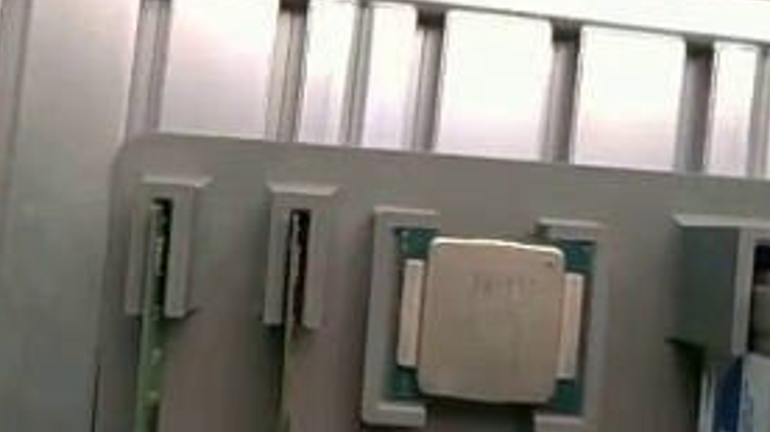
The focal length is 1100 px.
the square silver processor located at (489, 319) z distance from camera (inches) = 11.6
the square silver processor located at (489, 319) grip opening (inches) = 1.5
